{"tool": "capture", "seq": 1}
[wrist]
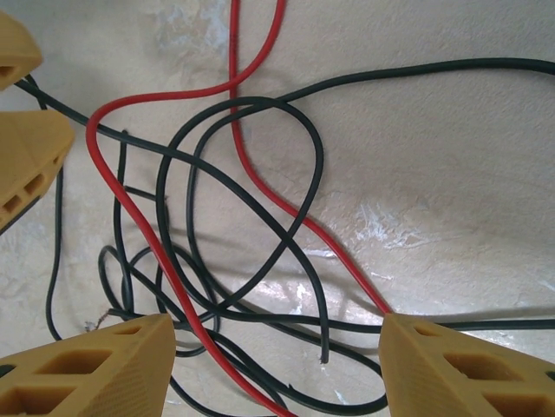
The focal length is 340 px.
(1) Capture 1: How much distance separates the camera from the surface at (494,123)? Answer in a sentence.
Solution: The surface at (494,123) appears at a camera distance of 11.4 centimeters.
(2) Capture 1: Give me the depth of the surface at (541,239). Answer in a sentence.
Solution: From the lens, the surface at (541,239) is about 11.5 centimeters away.
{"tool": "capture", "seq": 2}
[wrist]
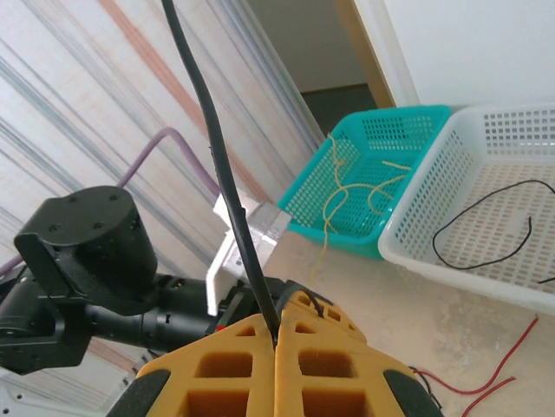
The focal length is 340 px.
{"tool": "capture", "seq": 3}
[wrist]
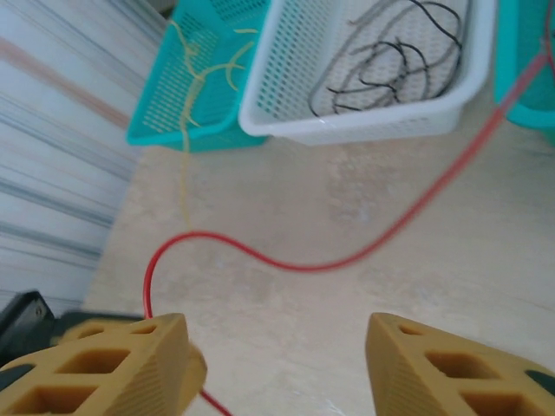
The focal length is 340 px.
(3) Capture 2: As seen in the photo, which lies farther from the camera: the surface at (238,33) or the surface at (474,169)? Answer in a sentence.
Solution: Between the surface at (238,33) and the surface at (474,169), the more distant from the lens is the surface at (238,33).
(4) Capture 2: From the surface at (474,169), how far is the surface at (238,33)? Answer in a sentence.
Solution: The distance separating the surface at (474,169) and the surface at (238,33) is roughly 61.4 centimeters.
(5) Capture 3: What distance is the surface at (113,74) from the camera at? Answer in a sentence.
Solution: Seen from the camera, the surface at (113,74) lies at a depth of 75.6 centimeters.
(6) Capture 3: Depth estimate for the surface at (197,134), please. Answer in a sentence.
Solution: The distance between the lens and the surface at (197,134) is 46.2 centimeters.
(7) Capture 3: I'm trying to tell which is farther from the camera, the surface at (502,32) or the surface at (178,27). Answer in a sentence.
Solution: Depth comparison of the surface at (502,32) and the surface at (178,27): the farther is the surface at (178,27).
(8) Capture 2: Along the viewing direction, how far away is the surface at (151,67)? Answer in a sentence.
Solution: The surface at (151,67) has a depth from the camera of 72.0 centimeters.
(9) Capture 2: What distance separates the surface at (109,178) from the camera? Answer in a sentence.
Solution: The photo places the surface at (109,178) at a depth of 70.5 centimeters.
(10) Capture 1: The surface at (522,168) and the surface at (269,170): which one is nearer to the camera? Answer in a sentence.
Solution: Of the surface at (522,168) and the surface at (269,170), the camera is closer to the surface at (522,168).
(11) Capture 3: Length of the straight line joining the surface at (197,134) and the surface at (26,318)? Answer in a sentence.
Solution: The distance of the surface at (197,134) from the surface at (26,318) is about 32.7 centimeters.
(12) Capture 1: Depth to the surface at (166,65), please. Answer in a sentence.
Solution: Along the camera's viewing axis, the surface at (166,65) is 16.5 centimeters out.
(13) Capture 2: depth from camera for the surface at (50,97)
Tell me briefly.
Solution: The surface at (50,97) is at a depth of 62.1 centimeters.
